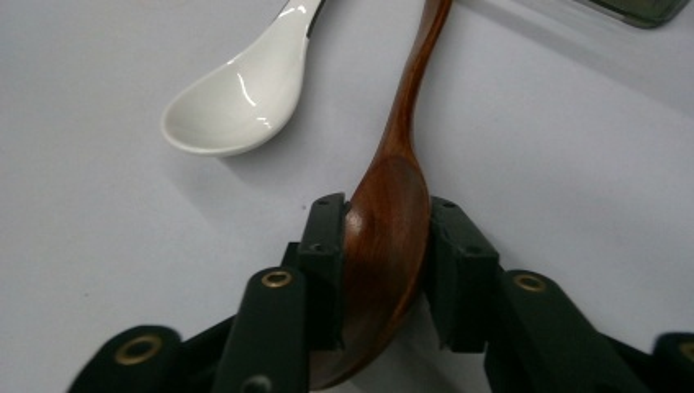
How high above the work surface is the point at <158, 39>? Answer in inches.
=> 0
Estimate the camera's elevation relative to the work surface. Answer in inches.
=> 4
